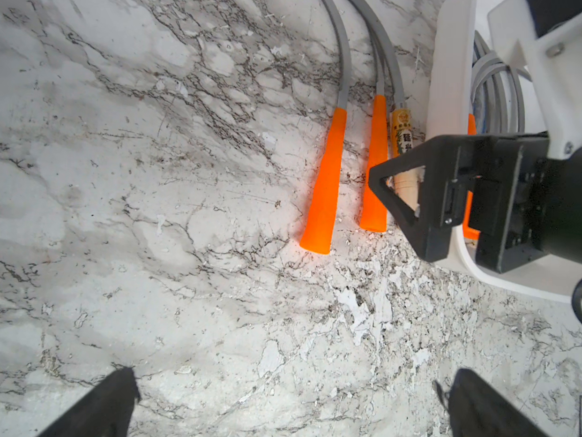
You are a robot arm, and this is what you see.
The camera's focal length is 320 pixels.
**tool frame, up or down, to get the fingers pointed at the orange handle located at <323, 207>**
Down.

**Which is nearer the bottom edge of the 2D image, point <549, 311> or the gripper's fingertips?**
The gripper's fingertips.

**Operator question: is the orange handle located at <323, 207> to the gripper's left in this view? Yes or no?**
No.

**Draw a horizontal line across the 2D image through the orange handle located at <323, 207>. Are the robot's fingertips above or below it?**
Below.

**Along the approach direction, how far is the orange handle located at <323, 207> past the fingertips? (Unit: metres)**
0.205 metres.

